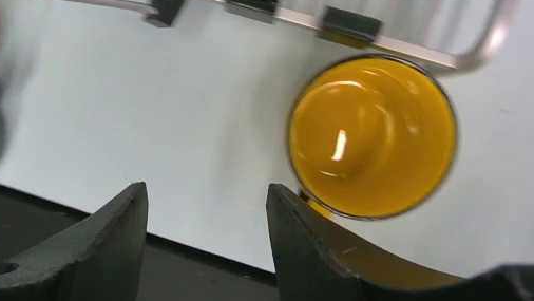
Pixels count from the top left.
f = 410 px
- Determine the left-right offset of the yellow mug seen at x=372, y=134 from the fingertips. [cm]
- right: 11.4 cm
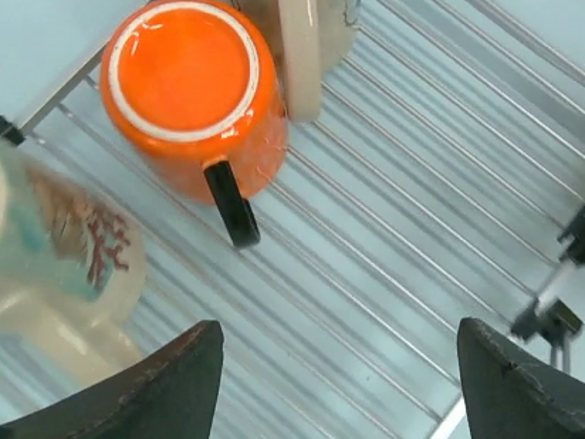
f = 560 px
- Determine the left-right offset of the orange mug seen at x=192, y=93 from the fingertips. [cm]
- left: 7.1 cm
